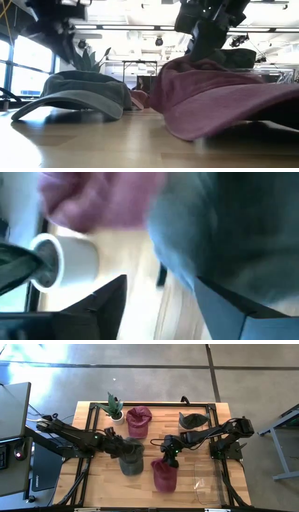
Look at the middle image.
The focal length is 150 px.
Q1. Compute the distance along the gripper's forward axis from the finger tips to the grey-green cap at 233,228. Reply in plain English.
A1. The grey-green cap at 233,228 lies ahead of the gripper tips, along the gripper axis, by 7.9 cm.

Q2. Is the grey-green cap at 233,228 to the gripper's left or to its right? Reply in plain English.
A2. Relative to the end effector, the grey-green cap at 233,228 falls on the right.

